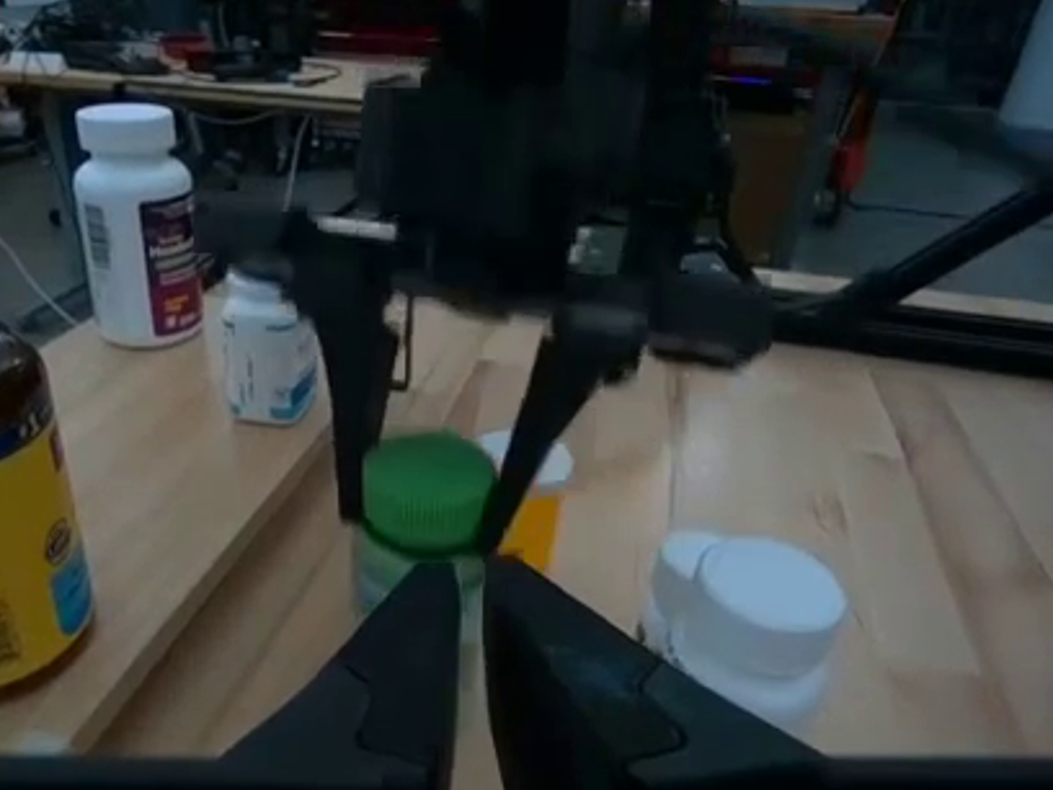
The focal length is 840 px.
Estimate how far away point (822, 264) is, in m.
2.81
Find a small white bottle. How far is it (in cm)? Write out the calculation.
Location: (132, 182)
Edges: (125, 104), (149, 346)
Apparent size = √((149 - 125)² + (346 - 104)²) = 243 px
Physical size ≈ 13.3 cm
Distance from the camera = focal length × physical size / apparent size = 840 × 13.3 / 243 = 46.0 cm
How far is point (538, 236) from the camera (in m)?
0.23
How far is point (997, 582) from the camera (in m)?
0.41
